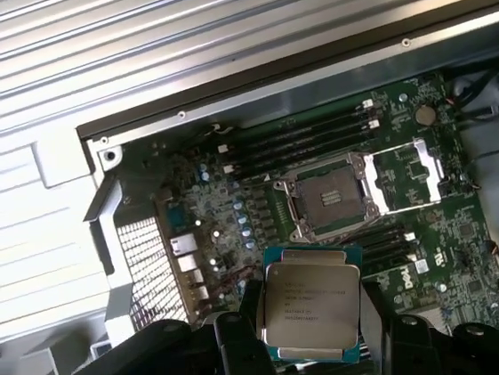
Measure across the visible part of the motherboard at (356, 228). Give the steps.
True size: about 29.1 cm
Edges: (199, 266), (477, 200)
Apparent size = sqrt((477 - 199)^2 + (266 - 200)^2) = 286 px
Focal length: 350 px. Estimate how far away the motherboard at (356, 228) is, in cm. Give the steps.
Depth = focal length * true size / apparent size = 350 * 29.1 / 286 = 35.6 cm
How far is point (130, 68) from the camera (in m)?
0.380
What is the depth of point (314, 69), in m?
0.207
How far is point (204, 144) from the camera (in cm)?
36.0
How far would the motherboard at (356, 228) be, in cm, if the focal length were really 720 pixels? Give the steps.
Depth = focal length * true size / apparent size = 720 * 29.1 / 286 = 73.3 cm
